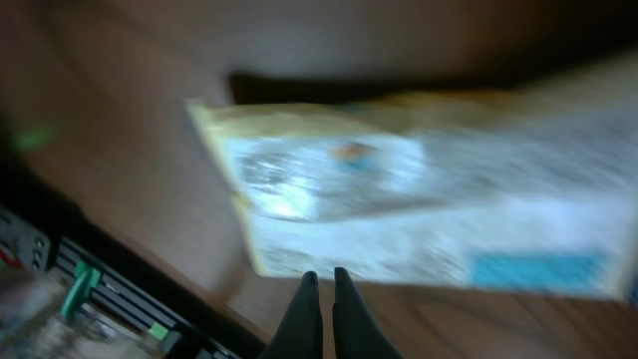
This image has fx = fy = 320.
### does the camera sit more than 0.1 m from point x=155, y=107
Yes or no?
Yes.

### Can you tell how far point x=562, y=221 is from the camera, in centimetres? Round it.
14 cm.

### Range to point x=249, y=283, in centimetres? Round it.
27 cm.

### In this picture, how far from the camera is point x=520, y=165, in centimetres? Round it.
13 cm.

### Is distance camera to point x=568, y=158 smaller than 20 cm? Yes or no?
Yes.

